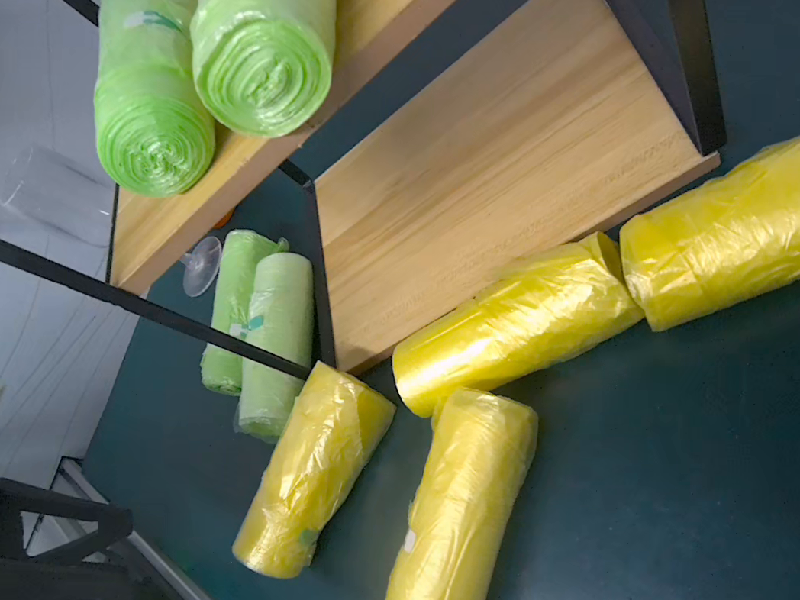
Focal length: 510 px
- Under the rule 'ignore the labelled yellow roll at (x=340, y=417) unless it is the nearer of it and the green roll at (x=264, y=36) to the lens', is the labelled yellow roll at (x=340, y=417) ignored?
- yes
- Consider two claims. First: the green roll at (x=264, y=36) is farther from the lens than the labelled yellow roll at (x=340, y=417). Second: the labelled yellow roll at (x=340, y=417) is farther from the lens than the green roll at (x=264, y=36). Which one is wrong, the first claim or the second claim?
- the first claim
